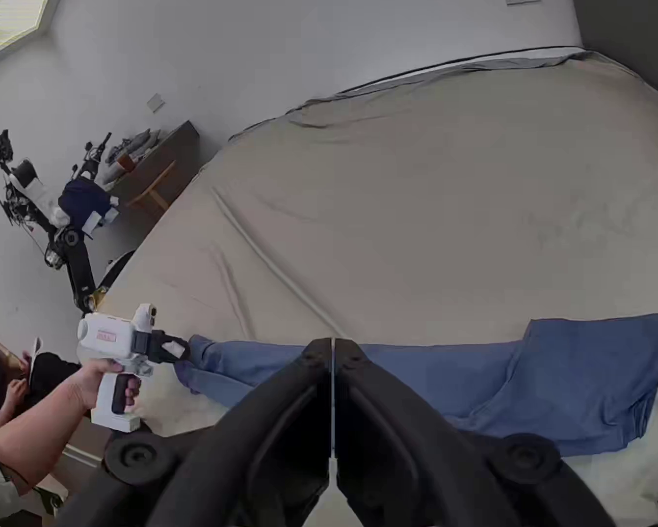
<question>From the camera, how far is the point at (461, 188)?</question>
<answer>~18.4 in</answer>
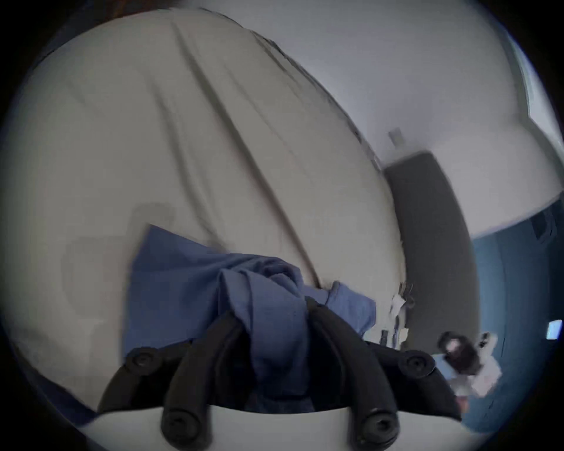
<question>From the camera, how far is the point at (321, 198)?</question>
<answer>~15.4 in</answer>
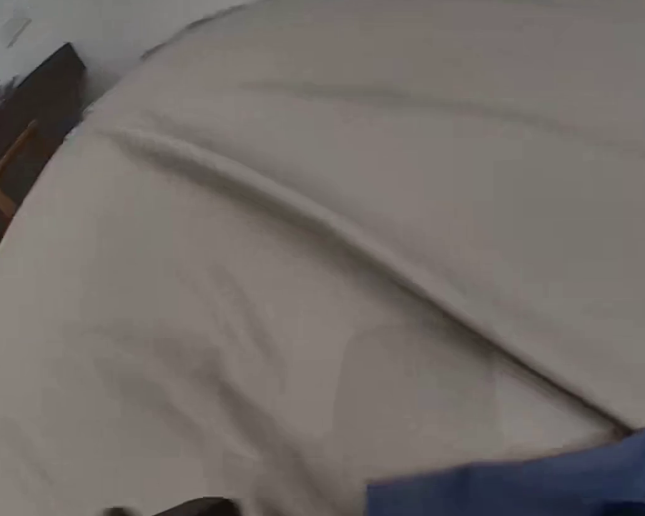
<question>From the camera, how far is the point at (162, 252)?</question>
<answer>~8.0 in</answer>
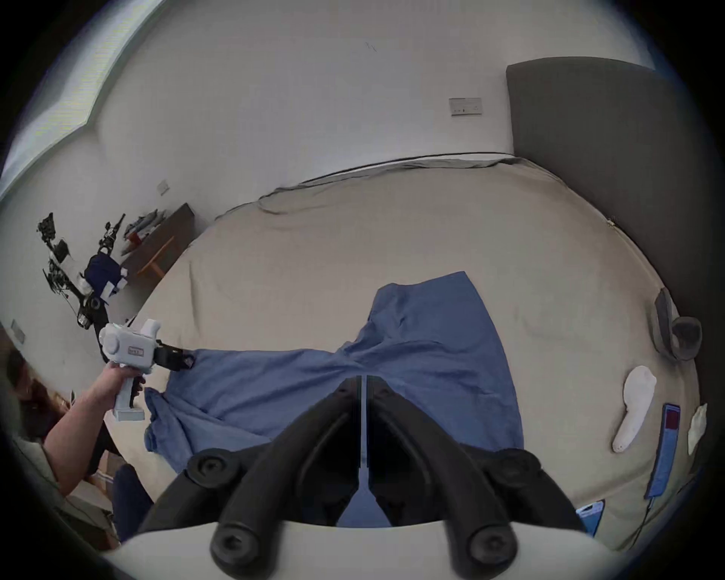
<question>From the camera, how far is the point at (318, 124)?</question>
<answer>~35.3 in</answer>
